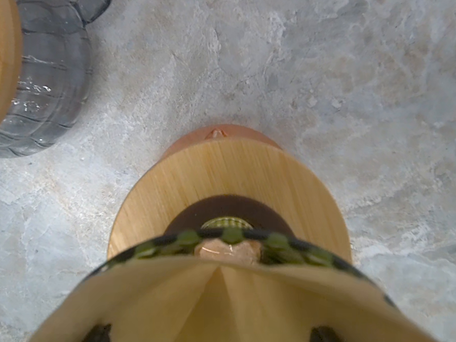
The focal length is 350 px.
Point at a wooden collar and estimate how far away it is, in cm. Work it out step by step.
Position in the image: (224, 177)
Edges: (130, 191), (330, 194)
Apparent size = sqrt((330 - 130)^2 + (194 - 191)^2) = 200 px
Physical size: about 7.9 cm
Distance = focal length * physical size / apparent size = 350 * 7.9 / 200 = 13.8 cm
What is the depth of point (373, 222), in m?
0.240
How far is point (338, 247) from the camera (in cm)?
13.8
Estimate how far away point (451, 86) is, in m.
0.227
